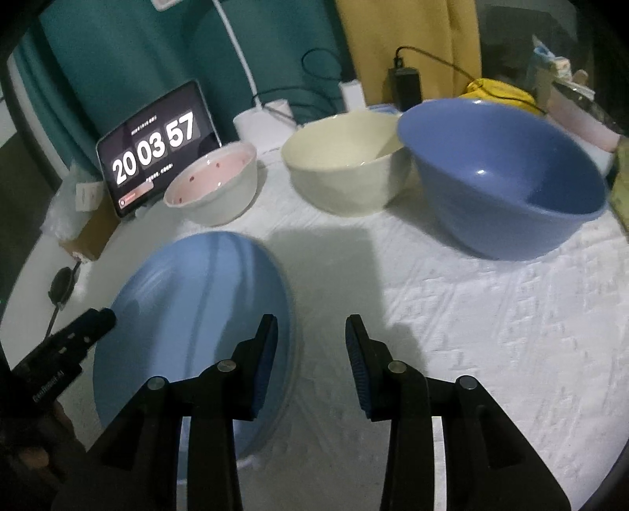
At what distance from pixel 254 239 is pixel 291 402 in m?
0.155

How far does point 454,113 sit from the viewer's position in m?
0.158

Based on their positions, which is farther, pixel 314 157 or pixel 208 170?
pixel 208 170

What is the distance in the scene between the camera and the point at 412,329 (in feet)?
0.454

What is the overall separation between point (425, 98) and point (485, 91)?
0.109 m

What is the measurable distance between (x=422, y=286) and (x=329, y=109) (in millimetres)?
348

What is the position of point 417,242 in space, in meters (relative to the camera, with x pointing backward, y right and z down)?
(-0.179, 0.084, -0.011)

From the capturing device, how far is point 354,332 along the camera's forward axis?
9.8 centimetres

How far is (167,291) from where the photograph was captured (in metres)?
0.183

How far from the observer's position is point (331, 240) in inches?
8.09

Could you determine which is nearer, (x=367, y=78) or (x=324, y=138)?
(x=324, y=138)

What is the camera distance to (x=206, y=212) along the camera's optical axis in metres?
0.227

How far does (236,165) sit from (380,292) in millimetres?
241

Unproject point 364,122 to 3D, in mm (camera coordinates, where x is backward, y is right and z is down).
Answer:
(-220, 55, -139)

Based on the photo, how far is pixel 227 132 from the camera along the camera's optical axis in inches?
15.61

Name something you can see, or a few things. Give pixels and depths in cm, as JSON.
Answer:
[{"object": "white textured cloth", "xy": [491, 315], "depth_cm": 12.4}]

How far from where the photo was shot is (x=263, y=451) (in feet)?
0.363

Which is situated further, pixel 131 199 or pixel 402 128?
pixel 131 199
